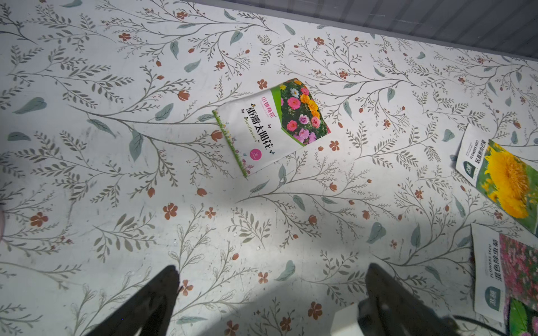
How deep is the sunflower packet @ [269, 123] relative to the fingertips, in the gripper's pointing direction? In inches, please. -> About 8.3 in, forward only.
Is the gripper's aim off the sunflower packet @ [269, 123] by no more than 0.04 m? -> Yep.
